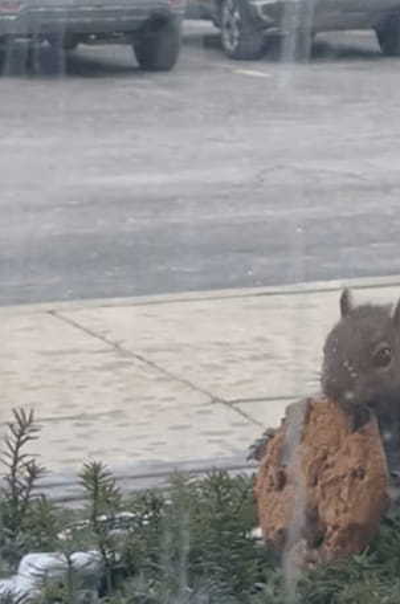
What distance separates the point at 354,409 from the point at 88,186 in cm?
923

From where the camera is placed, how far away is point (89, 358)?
7985 mm

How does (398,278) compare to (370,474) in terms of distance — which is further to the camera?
(398,278)

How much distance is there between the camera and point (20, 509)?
4.61m

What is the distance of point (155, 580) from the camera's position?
4.00 metres

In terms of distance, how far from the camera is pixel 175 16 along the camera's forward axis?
19.5m

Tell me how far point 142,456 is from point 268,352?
61.5 inches

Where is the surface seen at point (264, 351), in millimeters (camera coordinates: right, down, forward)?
(245, 190, 8081)

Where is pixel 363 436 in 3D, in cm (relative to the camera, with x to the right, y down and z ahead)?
(31, 26, 402)

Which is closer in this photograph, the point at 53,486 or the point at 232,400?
the point at 53,486

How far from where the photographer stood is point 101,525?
428 cm

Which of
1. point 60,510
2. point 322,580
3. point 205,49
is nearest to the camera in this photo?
point 322,580

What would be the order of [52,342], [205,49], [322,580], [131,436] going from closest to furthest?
[322,580] < [131,436] < [52,342] < [205,49]

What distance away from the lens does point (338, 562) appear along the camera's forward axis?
4.07m

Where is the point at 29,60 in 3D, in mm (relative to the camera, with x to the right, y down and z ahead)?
(-1668, -2369, 20905)

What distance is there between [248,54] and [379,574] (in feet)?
58.2

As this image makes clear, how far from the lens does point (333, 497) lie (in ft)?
13.4

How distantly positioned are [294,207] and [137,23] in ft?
24.2

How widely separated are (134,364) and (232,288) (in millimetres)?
2014

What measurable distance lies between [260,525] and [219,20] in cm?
1770

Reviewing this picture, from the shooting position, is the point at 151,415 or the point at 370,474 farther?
the point at 151,415

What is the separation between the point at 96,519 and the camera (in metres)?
4.29

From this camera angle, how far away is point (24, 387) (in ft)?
24.6
